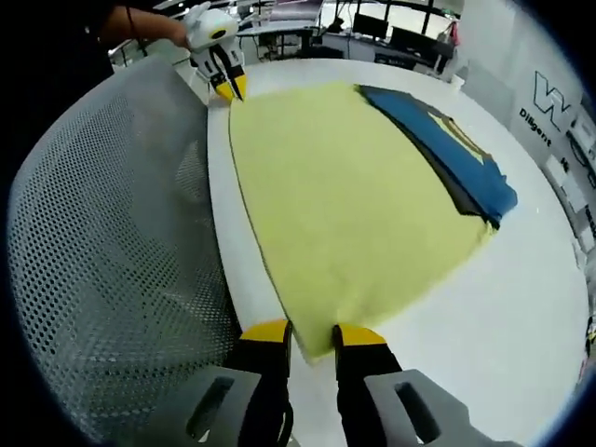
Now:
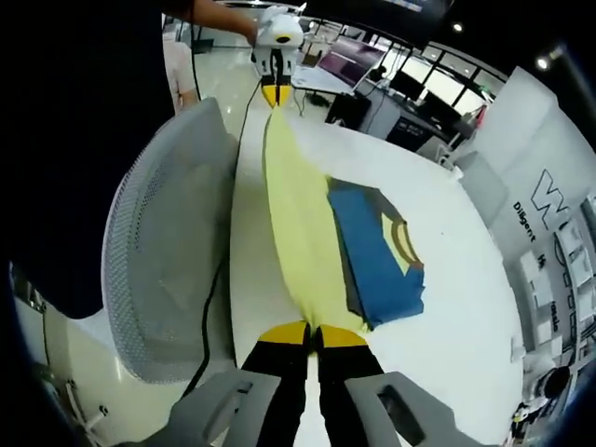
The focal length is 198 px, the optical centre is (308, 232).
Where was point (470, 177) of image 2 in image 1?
[473, 85]
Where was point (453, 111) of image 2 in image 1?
[425, 38]
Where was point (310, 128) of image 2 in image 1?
[287, 66]
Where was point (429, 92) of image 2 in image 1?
[395, 28]
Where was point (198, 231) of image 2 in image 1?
[157, 175]
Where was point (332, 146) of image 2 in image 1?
[319, 70]
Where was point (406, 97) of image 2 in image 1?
[374, 37]
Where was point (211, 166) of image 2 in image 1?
[171, 109]
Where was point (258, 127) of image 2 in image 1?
hidden
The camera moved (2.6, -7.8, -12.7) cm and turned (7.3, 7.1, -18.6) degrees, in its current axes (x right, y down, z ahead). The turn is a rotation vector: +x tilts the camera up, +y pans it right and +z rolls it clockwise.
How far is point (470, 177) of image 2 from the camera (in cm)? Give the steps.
Same point in image 1: (473, 85)
Lens distortion: too large to triangulate
Depth ≈ 90.7 cm
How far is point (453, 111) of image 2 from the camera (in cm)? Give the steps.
Same point in image 1: (425, 38)
Lens distortion: too large to triangulate
Depth ≈ 216.6 cm
